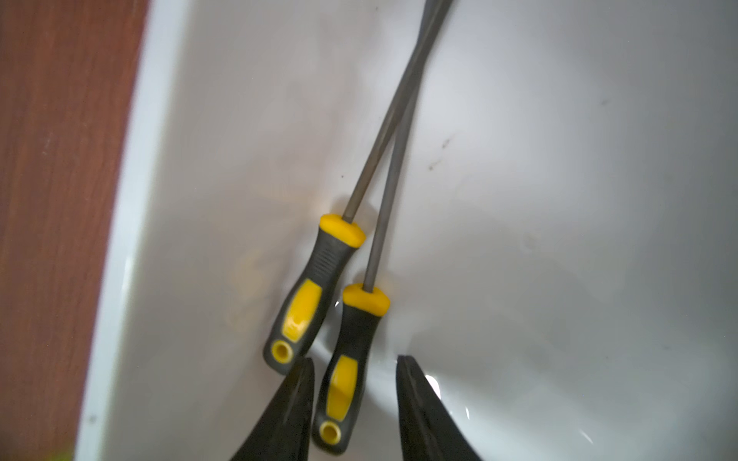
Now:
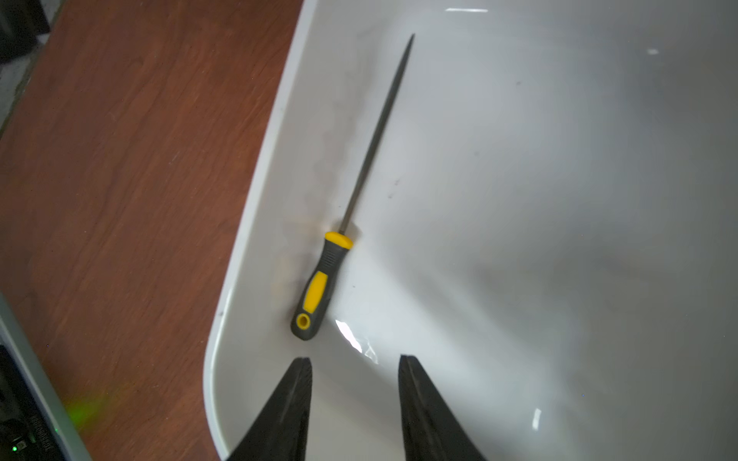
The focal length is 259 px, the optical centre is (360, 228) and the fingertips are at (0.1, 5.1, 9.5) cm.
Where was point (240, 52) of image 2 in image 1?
out of view
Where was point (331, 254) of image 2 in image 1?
[328, 253]
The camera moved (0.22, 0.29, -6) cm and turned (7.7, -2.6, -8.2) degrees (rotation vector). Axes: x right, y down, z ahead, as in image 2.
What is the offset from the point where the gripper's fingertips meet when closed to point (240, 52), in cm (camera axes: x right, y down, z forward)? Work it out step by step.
Same point in image 1: out of view, so can't triangulate
Depth ≈ 18.0 cm
Right of the camera ≈ -8.3 cm
Down from the camera ≈ -11.4 cm
From the fingertips = (right, down, depth) − fingertips = (-8.3, -11.4, 18.0) − (0.1, 5.1, 9.5) = (-8.4, -16.5, 8.5) cm
Between the fingers? no
